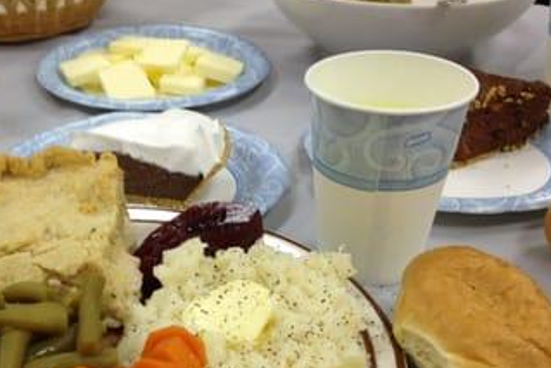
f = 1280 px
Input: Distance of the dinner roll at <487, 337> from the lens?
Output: Looking through the camera, the dinner roll at <487, 337> is about 517 millimetres away.
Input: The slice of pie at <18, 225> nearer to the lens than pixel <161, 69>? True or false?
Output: true
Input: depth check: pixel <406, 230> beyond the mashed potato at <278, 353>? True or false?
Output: true
